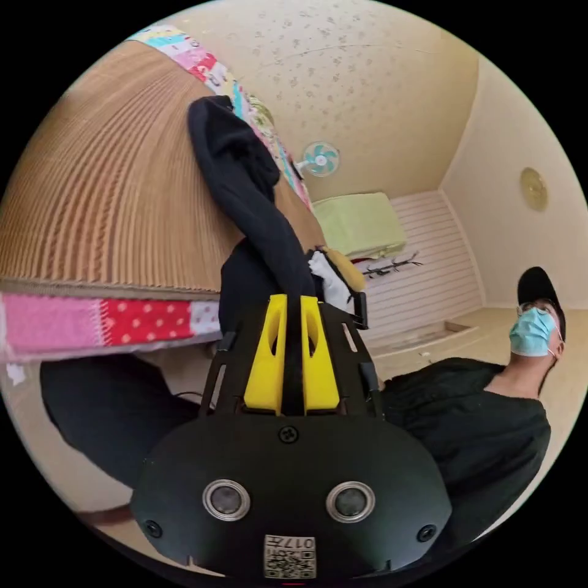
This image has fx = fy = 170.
> What's the range from the camera to the spot at pixel (340, 262)? No need to be exact.
About 891 millimetres
> Which one is closer up, the spot at pixel (345, 232) or the spot at pixel (252, 334)?
The spot at pixel (252, 334)
> How far into the scene is the spot at pixel (270, 367), counting from the camera? No need to be exact.
About 73 millimetres
> depth of the spot at pixel (238, 392)
No need to be exact.
About 62 millimetres
> Looking at this photo, would you say the spot at pixel (209, 297) is nearer to the camera than the spot at pixel (374, 199)? True or false?
True
> Find the distance between the spot at pixel (345, 232) and the spot at pixel (209, 297). No need to be exact.
About 2069 millimetres
